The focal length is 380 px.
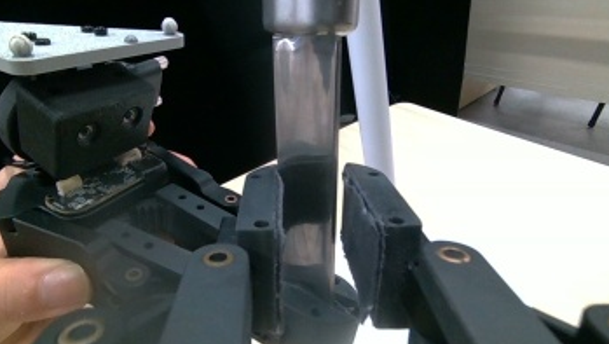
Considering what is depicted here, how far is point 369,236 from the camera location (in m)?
0.08

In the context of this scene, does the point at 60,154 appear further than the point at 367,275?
Yes

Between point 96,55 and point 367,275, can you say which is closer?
point 367,275

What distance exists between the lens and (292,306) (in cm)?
10.9

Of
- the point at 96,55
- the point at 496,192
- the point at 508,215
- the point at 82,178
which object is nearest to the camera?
the point at 96,55

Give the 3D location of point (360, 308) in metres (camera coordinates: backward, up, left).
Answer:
(-0.110, -0.039, -0.016)

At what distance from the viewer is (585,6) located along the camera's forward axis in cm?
126.6

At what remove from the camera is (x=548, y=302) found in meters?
0.33

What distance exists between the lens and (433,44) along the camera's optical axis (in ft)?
3.98

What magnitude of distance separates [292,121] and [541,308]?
0.33 m

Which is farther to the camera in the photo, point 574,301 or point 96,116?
point 574,301

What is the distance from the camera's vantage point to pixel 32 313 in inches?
4.44

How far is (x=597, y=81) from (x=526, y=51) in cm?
25.6

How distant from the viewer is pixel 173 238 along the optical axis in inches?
6.10

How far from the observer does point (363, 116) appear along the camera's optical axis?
226 mm

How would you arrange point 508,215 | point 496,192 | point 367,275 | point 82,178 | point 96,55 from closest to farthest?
point 367,275
point 96,55
point 82,178
point 508,215
point 496,192

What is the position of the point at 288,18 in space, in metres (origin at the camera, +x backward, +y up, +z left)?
(-0.085, 0.034, 0.004)

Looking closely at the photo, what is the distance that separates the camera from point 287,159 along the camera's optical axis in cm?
9.5

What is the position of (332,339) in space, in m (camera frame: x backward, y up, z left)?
(-0.107, -0.047, -0.008)

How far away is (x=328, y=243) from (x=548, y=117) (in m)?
1.86

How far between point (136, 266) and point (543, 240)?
1.273 ft

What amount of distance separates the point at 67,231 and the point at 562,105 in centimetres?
200.7

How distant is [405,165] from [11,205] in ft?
1.54
